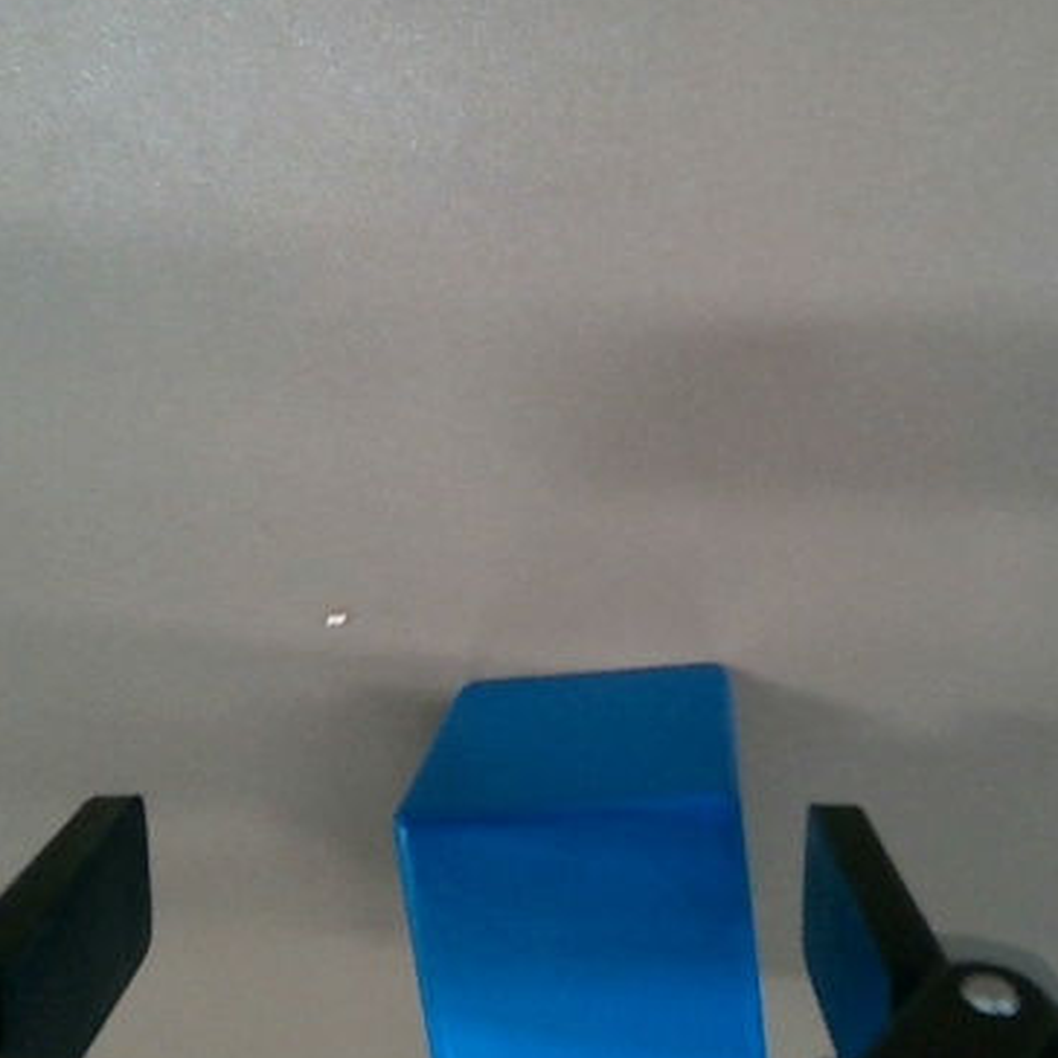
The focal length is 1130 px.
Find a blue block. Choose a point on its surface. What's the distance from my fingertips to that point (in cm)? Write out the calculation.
Where the fingertips would meet: pixel (488, 832), depth ≈ 16.4 cm
Blue block: pixel (579, 914), depth ≈ 15.4 cm
Ahead = object depth - fingertip depth = 15.4 - 16.4 = -1.0 cm
Right of the fingertips ≈ 1.3 cm
Down from the fingertips ≈ 0.8 cm
Distance = √(ahead² + right² + down²) = √((-1.0)² + 1.3² + 0.8²) = 1.8 cm
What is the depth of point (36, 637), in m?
0.21
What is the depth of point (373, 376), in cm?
19.5
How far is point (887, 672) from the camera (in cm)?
19.4
